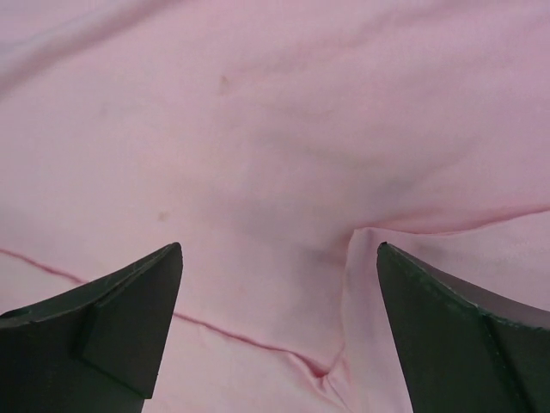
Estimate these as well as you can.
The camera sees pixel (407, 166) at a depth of 0.184 meters.
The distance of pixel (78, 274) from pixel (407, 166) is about 0.258 meters.
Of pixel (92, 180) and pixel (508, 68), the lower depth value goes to pixel (508, 68).
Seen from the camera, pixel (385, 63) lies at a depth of 0.180 meters.
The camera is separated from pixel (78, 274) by 0.268 meters.
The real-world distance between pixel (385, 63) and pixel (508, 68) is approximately 0.059 meters.
